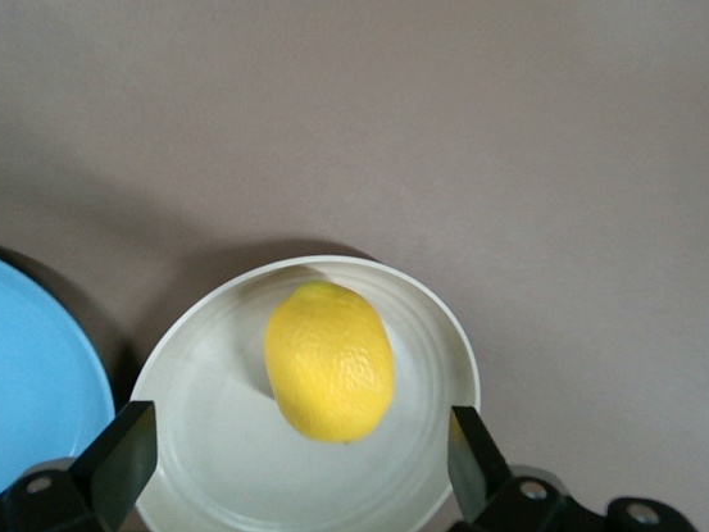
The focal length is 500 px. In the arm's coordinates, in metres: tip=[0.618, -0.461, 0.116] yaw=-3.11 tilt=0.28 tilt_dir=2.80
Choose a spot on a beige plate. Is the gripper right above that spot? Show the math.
Beige plate: at (204, 473)
Where the gripper would land: (268, 336)
Error right in the picture ≈ -0.037 m
Error up in the picture ≈ -0.087 m
Picture right, in the arm's axes = (cos(yaw), sin(yaw)) = (cos(-3.11), sin(-3.11)) = (-1.000, -0.032)
Picture up, in the arm's axes = (-sin(yaw), cos(yaw)) = (0.032, -1.000)
Move = error right × picture right + error up × picture up = -0.037 × (-1.000, -0.032) + (-0.087) × (0.032, -1.000) = (0.034, 0.088) m
Goal = tip + move = (0.618, -0.461) + (0.034, 0.088) = (0.652, -0.373) m
Distance to move = √(0.034² + 0.088²) = 0.094 m
Lined up (within 0.02 m)? 0.094 ≥ 0.02, so no
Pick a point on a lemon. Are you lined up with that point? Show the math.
Lemon: at (328, 362)
Where the gripper would land: (268, 336)
Error right in the picture ≈ 0.026 m
Error up in the picture ≈ -0.009 m
Picture right, in the arm's axes = (cos(yaw), sin(yaw)) = (cos(-3.11), sin(-3.11)) = (-1.000, -0.032)
Picture up, in the arm's axes = (-sin(yaw), cos(yaw)) = (0.032, -1.000)
Move = error right × picture right + error up × picture up = 0.026 × (-1.000, -0.032) + (-0.009) × (0.032, -1.000) = (-0.026, 0.008) m
Goal = tip + move = (0.618, -0.461) + (-0.026, 0.008) = (0.592, -0.453) m
Distance to move = √((-0.026)² + 0.008²) = 0.027 m
Lined up (within 0.02 m)? 0.027 ≥ 0.02, so no
